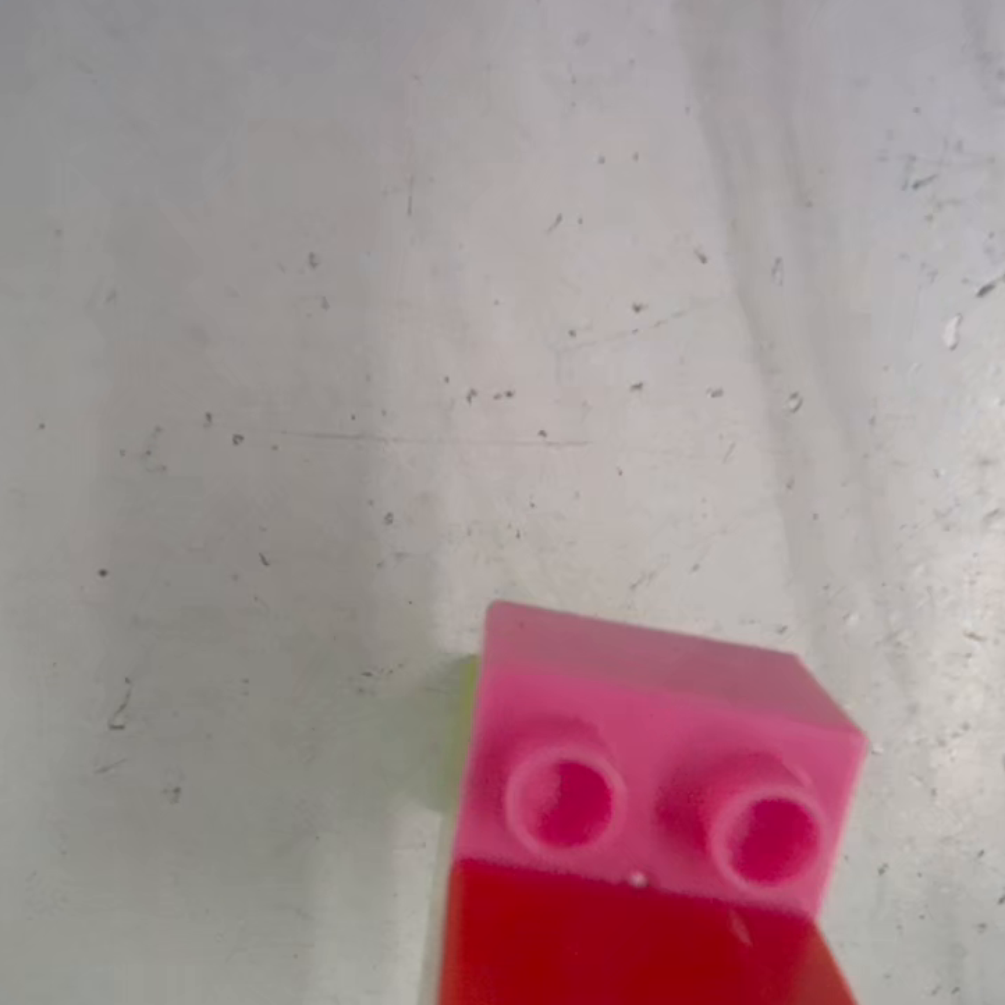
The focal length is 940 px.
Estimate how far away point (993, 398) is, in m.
0.155
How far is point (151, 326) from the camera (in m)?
0.151
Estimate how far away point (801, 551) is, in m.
0.162
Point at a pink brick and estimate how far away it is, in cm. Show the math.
Pixel: (663, 762)
Edges: (474, 728), (851, 793)
Span in the image = √((851 - 474)² + (793 - 728)²) = 383 px
Real span ≈ 2.9 cm
Depth = focal length × real span / span in the image = 940 × 2.9 / 383 = 7.1 cm
